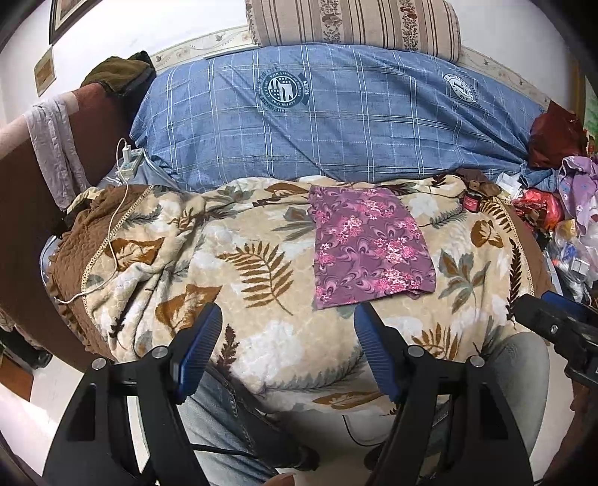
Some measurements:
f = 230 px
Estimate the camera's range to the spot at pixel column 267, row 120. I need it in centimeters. Approx. 58.2 cm
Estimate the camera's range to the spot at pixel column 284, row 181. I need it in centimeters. Approx. 63.7 cm
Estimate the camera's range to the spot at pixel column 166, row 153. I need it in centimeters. Approx. 62.4 cm
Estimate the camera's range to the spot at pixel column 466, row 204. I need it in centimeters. Approx. 53.2 cm
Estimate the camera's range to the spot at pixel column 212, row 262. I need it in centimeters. Approx. 46.6 cm
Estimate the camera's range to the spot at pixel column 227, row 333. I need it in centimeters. Approx. 37.9 cm
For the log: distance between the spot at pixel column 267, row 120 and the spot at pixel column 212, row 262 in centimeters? Approx. 41.7 cm
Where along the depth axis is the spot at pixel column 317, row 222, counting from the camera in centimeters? Approx. 49.4 cm
